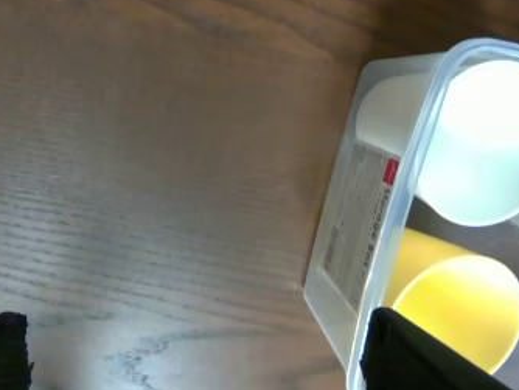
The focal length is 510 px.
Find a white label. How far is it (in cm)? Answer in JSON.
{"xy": [373, 165], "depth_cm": 25.9}
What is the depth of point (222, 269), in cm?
32.3
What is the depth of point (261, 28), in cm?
29.4
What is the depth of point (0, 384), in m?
0.086
